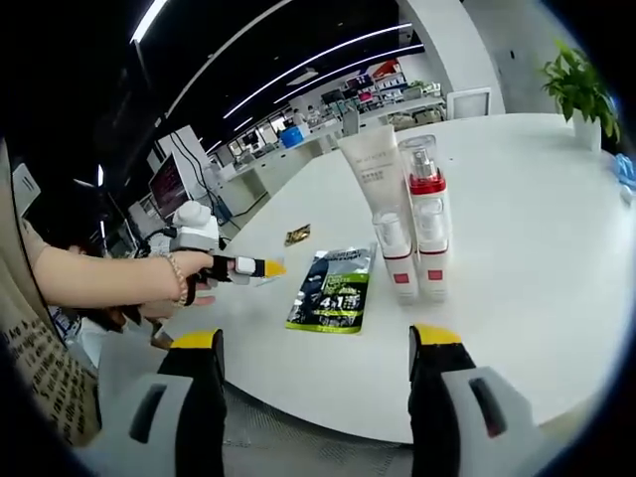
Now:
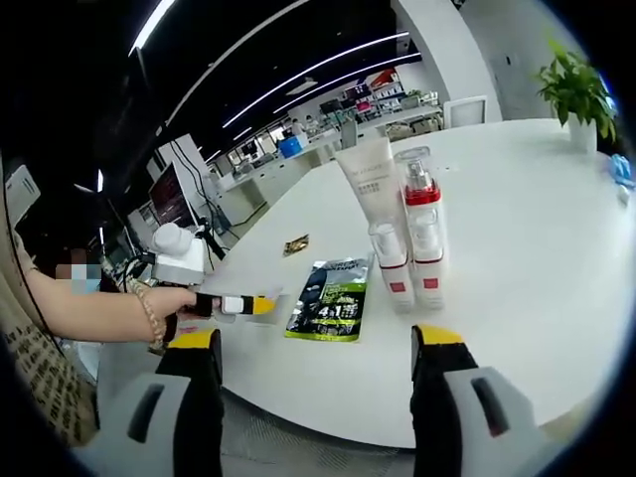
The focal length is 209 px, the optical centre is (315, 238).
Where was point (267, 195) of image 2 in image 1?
[268, 185]
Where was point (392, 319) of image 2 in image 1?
[394, 311]
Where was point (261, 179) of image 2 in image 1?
[262, 169]
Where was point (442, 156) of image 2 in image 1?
[446, 147]
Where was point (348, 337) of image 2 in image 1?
[350, 329]
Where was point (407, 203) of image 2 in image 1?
[412, 192]
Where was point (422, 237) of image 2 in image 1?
[427, 227]
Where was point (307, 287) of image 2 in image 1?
[309, 278]
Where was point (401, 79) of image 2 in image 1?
[404, 69]
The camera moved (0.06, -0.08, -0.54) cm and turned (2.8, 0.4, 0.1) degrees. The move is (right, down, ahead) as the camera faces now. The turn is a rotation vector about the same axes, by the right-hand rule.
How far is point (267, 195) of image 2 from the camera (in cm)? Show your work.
In image 1: (268, 185)
Lens distortion: small
With the camera's turn undone = (268, 185) rotated by (-2.8, -0.4, -0.1) degrees = (267, 196)
Shift in y = 196 - 195 = 1 px, too small to triangulate
Depth by eye ≈ 316.5 cm
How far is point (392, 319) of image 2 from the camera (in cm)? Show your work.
In image 1: (394, 311)
Lens distortion: too large to triangulate
Depth by eye ≈ 22.7 cm
